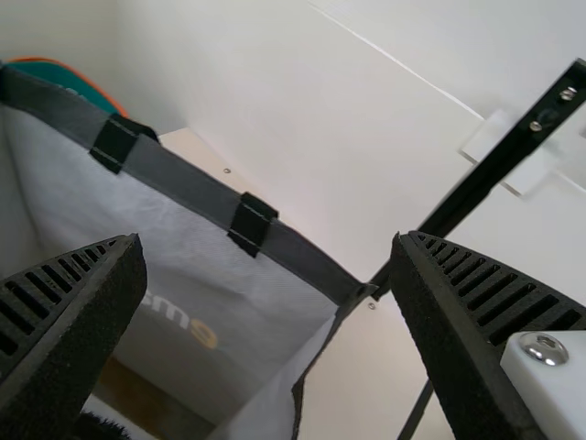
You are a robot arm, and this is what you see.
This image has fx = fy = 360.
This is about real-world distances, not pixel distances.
direct distance pixel (40, 246)–pixel (339, 297)	287 mm.
range to pixel (239, 71)	710 mm.
measured depth of pixel (439, 177)	552 mm.
